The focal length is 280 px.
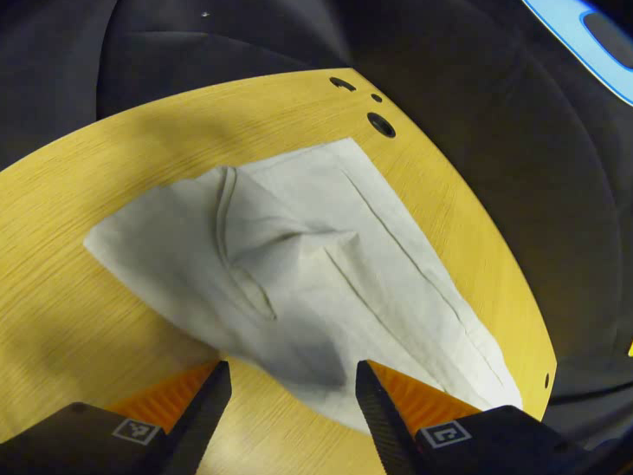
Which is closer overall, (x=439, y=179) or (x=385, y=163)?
(x=385, y=163)

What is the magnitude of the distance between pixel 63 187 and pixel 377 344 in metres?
0.251

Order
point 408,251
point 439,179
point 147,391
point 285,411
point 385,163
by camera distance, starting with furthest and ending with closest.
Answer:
point 439,179
point 385,163
point 408,251
point 285,411
point 147,391

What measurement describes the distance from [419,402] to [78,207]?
0.207 meters

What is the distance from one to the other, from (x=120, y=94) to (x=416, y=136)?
1.871 ft

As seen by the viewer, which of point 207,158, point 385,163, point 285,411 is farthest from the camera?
point 385,163

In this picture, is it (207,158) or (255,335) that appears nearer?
(255,335)

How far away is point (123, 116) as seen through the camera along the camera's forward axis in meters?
0.154

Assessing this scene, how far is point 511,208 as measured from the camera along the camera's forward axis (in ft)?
1.496

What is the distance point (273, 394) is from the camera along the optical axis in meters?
0.138

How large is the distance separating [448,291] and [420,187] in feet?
0.551

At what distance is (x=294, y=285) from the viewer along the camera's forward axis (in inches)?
6.88

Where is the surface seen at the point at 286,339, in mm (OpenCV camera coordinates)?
(-18, 70, 156)

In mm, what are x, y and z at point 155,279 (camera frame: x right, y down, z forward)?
(-86, 25, 129)

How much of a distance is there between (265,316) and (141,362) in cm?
7.8

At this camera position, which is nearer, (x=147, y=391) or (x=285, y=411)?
(x=147, y=391)

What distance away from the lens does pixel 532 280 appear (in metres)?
0.511

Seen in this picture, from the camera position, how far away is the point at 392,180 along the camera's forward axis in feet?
1.057

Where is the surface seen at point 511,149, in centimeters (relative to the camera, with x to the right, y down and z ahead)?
(34.0, -17.4, 37.1)

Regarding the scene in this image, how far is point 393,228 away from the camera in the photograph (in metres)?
0.270

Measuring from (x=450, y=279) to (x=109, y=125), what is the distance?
1.226 feet

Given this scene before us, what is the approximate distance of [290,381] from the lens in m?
0.146

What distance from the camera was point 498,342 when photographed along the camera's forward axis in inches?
13.17
